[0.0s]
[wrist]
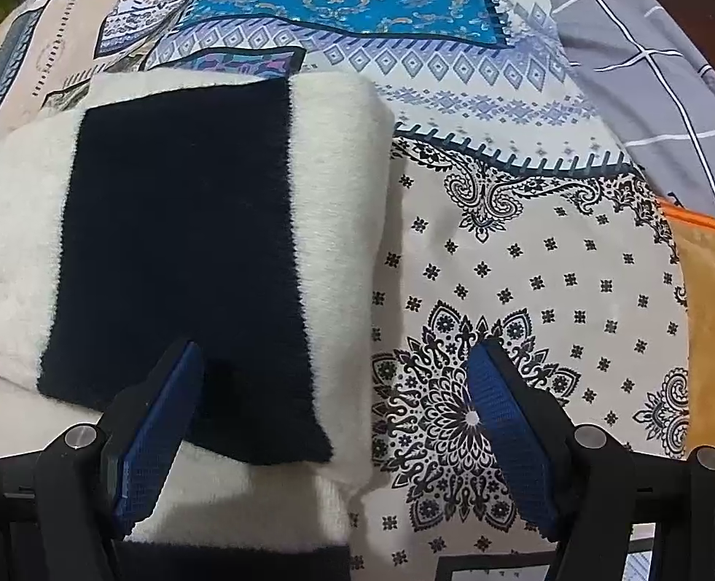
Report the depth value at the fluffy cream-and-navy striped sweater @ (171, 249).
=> 14.6 cm
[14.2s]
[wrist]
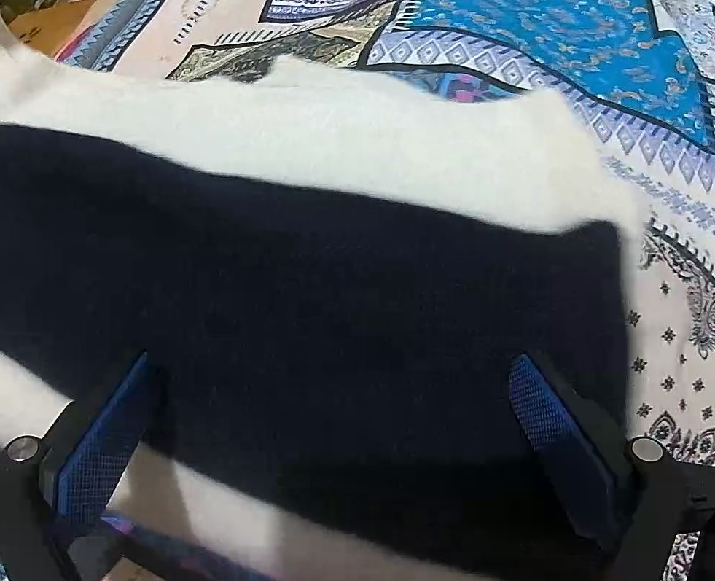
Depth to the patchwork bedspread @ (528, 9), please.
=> 31.0 cm
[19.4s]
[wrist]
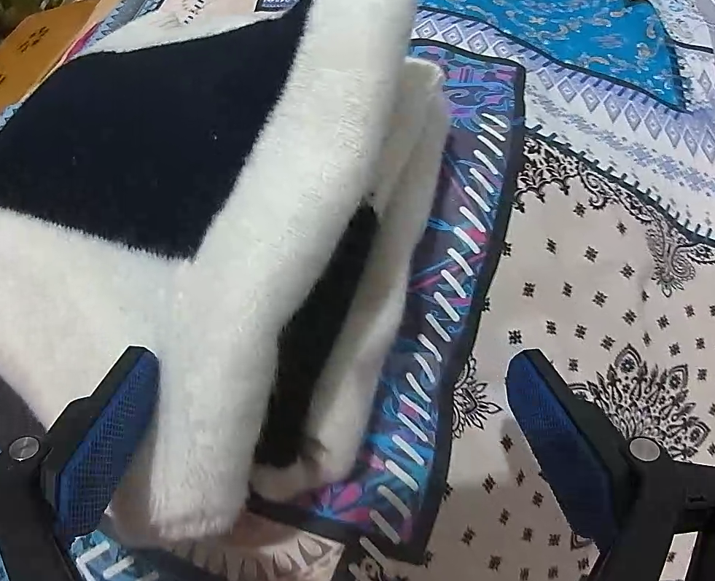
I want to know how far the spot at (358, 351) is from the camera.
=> 14.0 cm
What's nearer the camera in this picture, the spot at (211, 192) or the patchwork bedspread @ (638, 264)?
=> the spot at (211, 192)
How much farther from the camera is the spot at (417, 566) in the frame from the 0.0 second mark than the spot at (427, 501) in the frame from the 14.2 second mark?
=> 6.6 cm
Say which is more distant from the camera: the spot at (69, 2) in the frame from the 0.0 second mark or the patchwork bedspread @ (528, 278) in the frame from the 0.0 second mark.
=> the spot at (69, 2) in the frame from the 0.0 second mark
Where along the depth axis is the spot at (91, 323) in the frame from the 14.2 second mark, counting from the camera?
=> 11.1 cm
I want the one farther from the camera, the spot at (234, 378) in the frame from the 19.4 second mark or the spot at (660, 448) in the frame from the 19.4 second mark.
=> the spot at (234, 378) in the frame from the 19.4 second mark
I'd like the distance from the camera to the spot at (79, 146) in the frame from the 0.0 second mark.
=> 16.5 cm
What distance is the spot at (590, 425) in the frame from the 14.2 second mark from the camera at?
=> 7.7 cm
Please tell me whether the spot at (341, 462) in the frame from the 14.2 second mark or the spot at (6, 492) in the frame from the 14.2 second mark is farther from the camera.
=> the spot at (341, 462) in the frame from the 14.2 second mark
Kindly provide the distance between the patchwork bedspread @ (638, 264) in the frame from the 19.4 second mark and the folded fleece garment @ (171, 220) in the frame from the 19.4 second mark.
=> 21.2 cm
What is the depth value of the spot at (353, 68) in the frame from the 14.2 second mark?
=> 25.2 cm
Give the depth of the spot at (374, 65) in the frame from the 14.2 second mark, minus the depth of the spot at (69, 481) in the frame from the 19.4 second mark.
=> 18.5 cm
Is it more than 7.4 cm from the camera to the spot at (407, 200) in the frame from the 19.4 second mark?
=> yes
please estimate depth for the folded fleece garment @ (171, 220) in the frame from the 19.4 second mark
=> 12.0 cm
